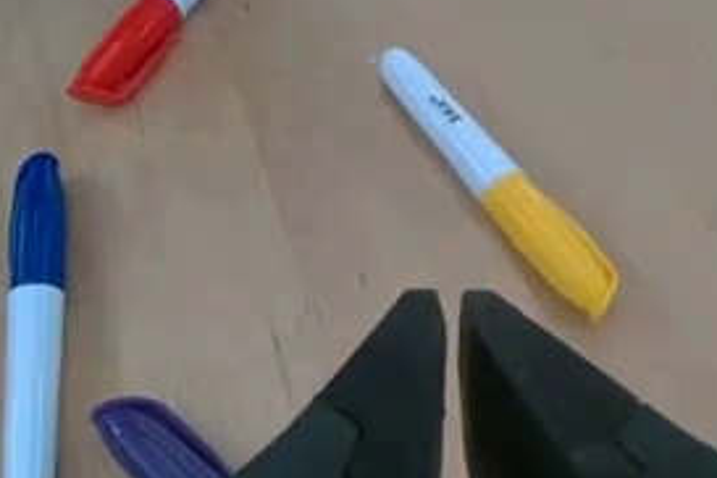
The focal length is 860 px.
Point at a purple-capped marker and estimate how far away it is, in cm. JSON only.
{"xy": [156, 447], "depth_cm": 17.7}
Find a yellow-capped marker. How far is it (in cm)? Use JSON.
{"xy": [547, 237], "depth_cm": 19.1}
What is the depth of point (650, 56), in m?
0.226
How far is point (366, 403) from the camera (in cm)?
7.4
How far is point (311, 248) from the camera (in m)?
0.208
